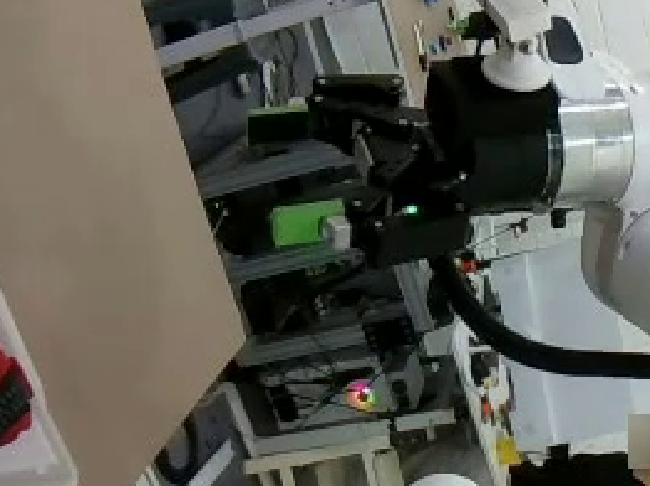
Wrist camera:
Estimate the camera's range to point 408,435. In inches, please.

Approximately 121.6 in

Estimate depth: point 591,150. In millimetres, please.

Approximately 524 mm

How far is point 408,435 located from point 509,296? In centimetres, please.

Approximately 61.8 cm

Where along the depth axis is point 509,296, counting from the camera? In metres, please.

Approximately 2.908 m

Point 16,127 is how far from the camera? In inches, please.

Approximately 29.0 in

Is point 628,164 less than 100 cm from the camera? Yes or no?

Yes

